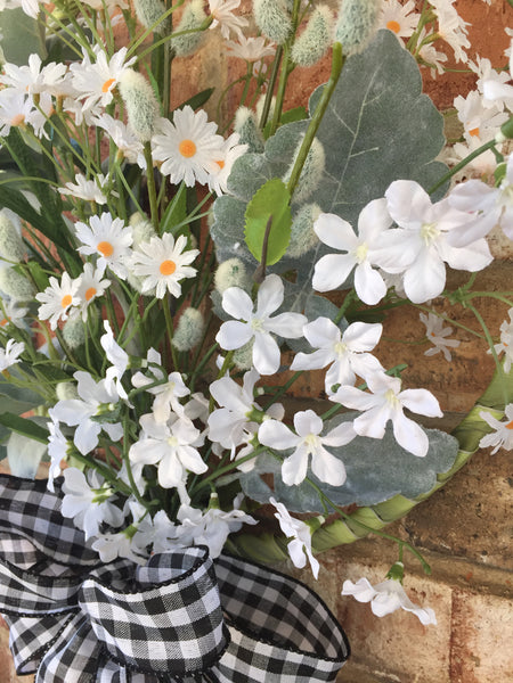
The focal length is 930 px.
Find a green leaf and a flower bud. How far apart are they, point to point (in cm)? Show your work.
Green leaf: at (352, 147), depth ~ 39.4 cm
Flower bud: at (139, 104), depth ~ 38.8 cm
Difference in the image plane ~ 9.1 cm
Depth difference = 39.4 - 38.8 = 0.6 cm
Distance = sqrt(difference in the image plane**2 + depth difference**2) = sqrt(9.1**2 + 0.6**2) = 9.1 cm
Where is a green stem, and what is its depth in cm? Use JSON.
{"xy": [317, 116], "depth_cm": 33.9}
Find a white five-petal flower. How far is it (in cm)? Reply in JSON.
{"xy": [390, 410], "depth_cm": 36.9}
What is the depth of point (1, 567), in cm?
47.9
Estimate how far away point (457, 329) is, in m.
0.493
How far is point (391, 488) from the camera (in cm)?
42.5
